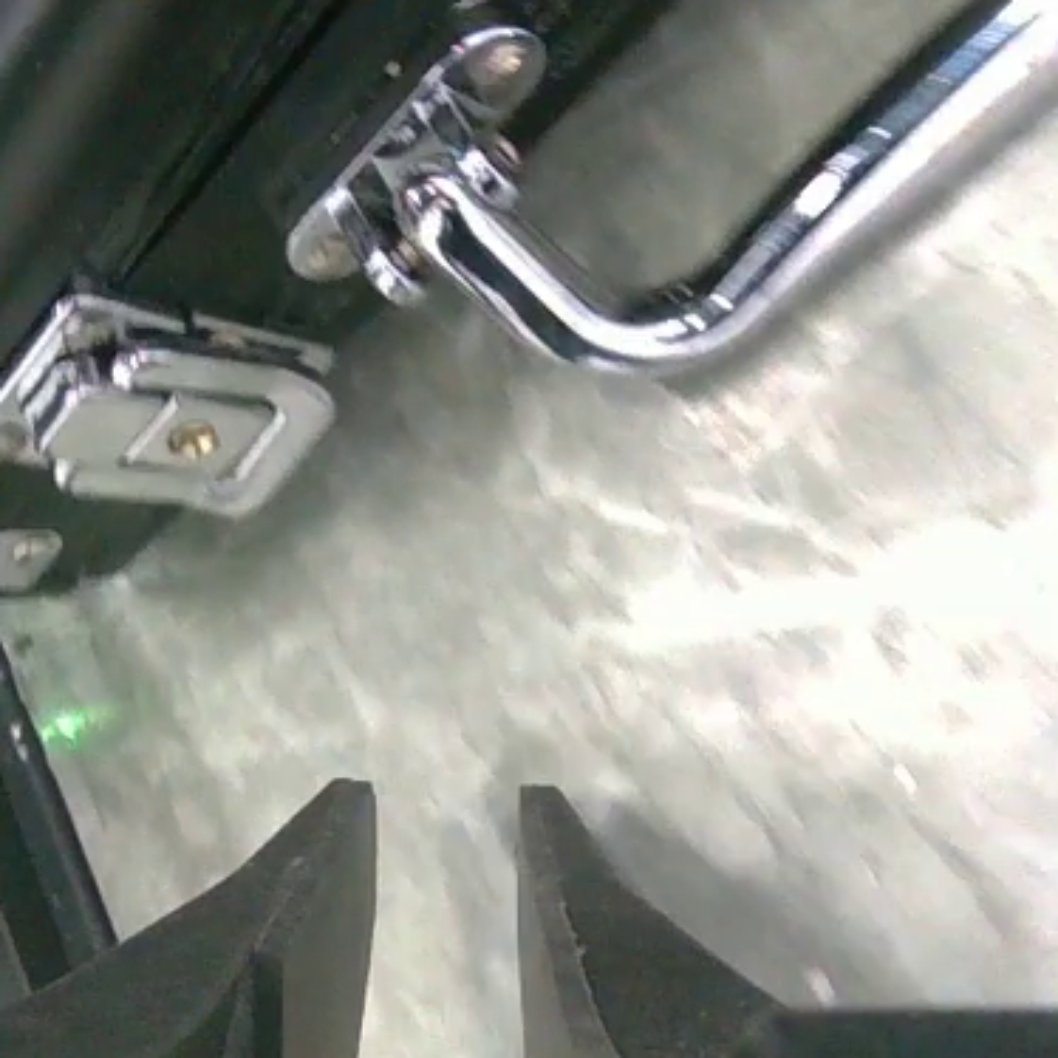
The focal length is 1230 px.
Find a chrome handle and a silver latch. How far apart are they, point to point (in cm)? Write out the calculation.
Chrome handle: pixel (417, 216), depth: about 12.8 cm
Silver latch: pixel (159, 405), depth: about 14.4 cm
Gap across the image: about 3.5 cm
Depth gap = 14.4 - 12.8 = 1.6 cm
Straight-line distance = sqrt(gap across the image^2 + depth gap^2) = sqrt(3.5^2 + 1.6^2) = 3.8 cm
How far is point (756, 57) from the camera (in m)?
0.14
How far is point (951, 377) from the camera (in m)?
0.13
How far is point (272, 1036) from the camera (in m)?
0.09
